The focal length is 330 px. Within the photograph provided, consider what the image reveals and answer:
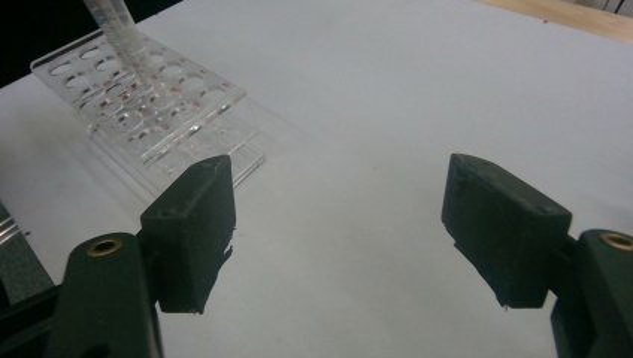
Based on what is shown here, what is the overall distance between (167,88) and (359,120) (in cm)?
15.4

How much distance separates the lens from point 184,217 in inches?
2.70

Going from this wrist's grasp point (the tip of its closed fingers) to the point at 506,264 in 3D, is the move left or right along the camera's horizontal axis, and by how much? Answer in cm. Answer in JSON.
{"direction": "right", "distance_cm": 3.6}

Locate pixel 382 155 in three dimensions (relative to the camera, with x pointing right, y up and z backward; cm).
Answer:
(5.4, 1.8, -26.1)

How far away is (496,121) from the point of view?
0.27m

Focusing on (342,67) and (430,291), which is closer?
(430,291)

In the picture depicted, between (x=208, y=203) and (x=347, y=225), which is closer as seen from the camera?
(x=208, y=203)

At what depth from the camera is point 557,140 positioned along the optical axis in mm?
258

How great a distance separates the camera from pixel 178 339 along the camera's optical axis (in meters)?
0.19

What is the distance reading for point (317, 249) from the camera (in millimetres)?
218

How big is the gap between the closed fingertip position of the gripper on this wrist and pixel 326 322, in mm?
111

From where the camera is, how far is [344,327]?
188mm

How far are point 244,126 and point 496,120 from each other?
219mm

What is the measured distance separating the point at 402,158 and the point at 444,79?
10.9cm

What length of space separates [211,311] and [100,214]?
0.12 m

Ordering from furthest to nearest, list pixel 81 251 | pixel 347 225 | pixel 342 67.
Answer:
pixel 342 67, pixel 347 225, pixel 81 251

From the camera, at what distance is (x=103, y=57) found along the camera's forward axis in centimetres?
24.3

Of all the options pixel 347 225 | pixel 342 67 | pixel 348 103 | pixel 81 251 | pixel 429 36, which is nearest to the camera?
pixel 81 251

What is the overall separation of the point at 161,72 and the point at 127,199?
10.1cm

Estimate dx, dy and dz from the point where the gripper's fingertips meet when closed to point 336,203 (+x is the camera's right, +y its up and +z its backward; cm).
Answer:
(0.6, -1.2, -12.6)

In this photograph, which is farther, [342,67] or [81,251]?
[342,67]

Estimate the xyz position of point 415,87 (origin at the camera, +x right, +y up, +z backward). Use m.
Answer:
(0.094, 0.087, -0.306)

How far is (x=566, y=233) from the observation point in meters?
0.07

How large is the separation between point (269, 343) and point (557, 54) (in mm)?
372

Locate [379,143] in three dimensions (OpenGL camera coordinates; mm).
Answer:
(53, 29, -268)

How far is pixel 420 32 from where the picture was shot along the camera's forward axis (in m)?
0.36

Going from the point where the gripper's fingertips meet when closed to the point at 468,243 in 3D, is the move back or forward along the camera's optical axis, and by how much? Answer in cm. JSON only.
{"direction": "back", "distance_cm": 2.3}
